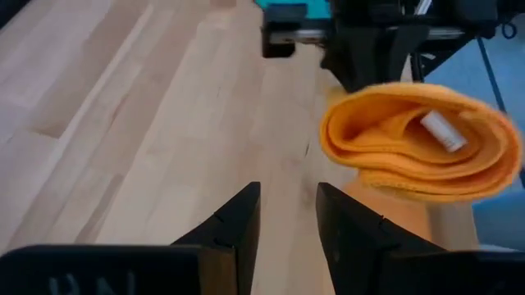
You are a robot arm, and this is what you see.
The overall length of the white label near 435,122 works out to 2 centimetres.
